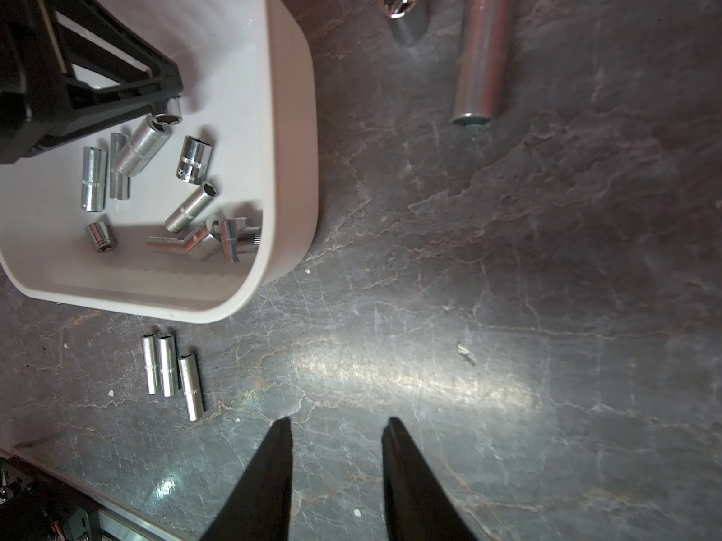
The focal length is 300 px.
Is the spot at (174, 488) out past 16 centimeters from the camera?
Yes

How far does the camera sit from the spot at (668, 21)? Round it.
The depth is 12 centimeters.

Estimate depth: the spot at (423, 127). Round it.
Its depth is about 16 centimeters.

Roughly how far is the spot at (423, 127) from the spot at (668, 21) in the actual scene? Round it.
About 9 centimeters apart.

How much distance separates the camera from the spot at (3, 412)? Round it.
Roughly 38 centimeters from the viewpoint.

Report the depth value at the spot at (377, 294). Round it.
About 18 centimeters.

How far away does the spot at (247, 495) sit from the point where this was shot? Round it.
Somewhere near 6 centimeters.

I want to know how far the spot at (489, 21) is from the camera. Round it.
It's roughly 13 centimeters from the lens.

